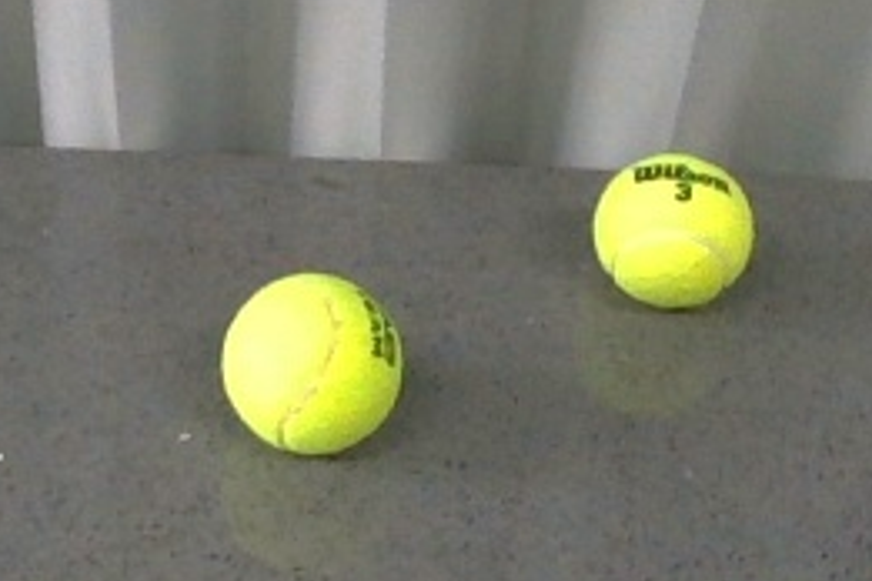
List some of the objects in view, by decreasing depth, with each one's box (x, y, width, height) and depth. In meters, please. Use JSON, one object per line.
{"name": "yellow tennis ball", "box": [591, 154, 164, 153], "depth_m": 0.577}
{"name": "yellow tennis ball", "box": [221, 274, 183, 180], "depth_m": 0.481}

